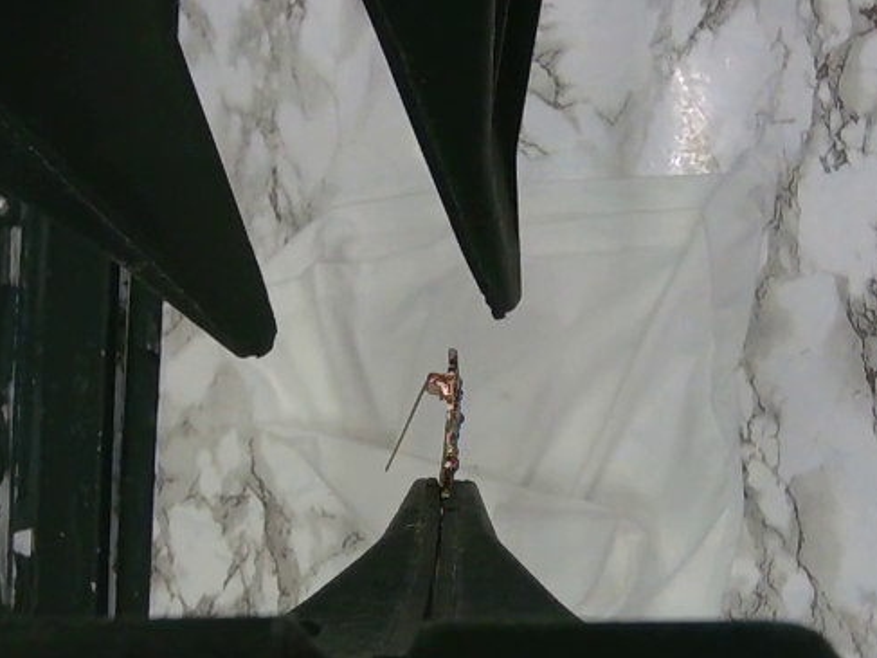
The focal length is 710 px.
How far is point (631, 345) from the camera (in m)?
0.34
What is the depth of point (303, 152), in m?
0.39
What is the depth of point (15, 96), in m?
0.10
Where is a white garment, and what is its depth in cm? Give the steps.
Pixel: (598, 446)
Edges: (256, 360), (734, 396)
Apparent size = sqrt((734 - 256)**2 + (396 - 360)**2) = 479 px
Physical size ~ 25.1 cm
Depth = focal length * physical size / apparent size = 710 * 25.1 / 479 = 37.2 cm
